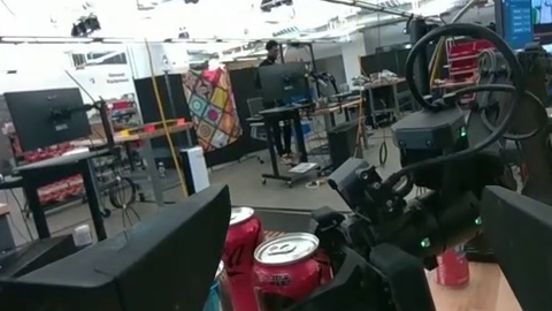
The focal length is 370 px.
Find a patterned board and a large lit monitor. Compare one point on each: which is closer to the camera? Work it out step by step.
Patterned board: at (211, 107), depth ≈ 592.8 cm
Large lit monitor: at (545, 4), depth ≈ 105.6 cm
Depths: 105.6 < 592.8
Closer to the camera: large lit monitor
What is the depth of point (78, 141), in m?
3.083
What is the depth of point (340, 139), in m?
4.716
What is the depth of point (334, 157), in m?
4.794
